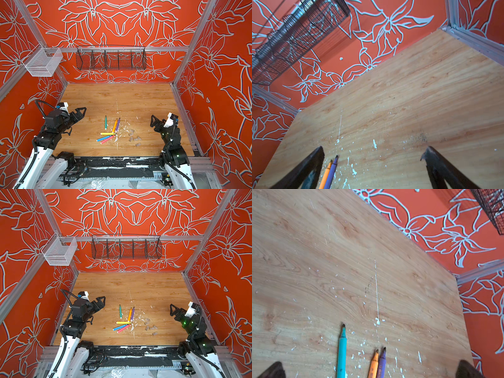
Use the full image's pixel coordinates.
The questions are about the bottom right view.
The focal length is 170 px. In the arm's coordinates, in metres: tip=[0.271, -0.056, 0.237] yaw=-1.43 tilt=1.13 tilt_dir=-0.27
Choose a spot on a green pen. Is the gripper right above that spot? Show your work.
Green pen: at (341, 371)
Spot straight below the gripper: (261, 374)
Error right in the image ≈ 0.128 m
Error up in the image ≈ 0.004 m
Image right, in the arm's axes = (cos(yaw), sin(yaw)) = (cos(-1.43), sin(-1.43)) = (0.140, -0.990)
Image up, in the arm's axes = (-sin(yaw), cos(yaw)) = (0.990, 0.140)
Move = error right * image right + error up * image up = 0.128 * (0.140, -0.990) + 0.004 * (0.990, 0.140) = (0.022, -0.126) m
Goal = tip + move = (0.271, -0.056) + (0.022, -0.126) = (0.293, -0.182) m
Length of the move = sqrt(0.022^2 + (-0.126)^2) = 0.128 m
Lined up (within 0.02 m)? 0.128 >= 0.02, so no
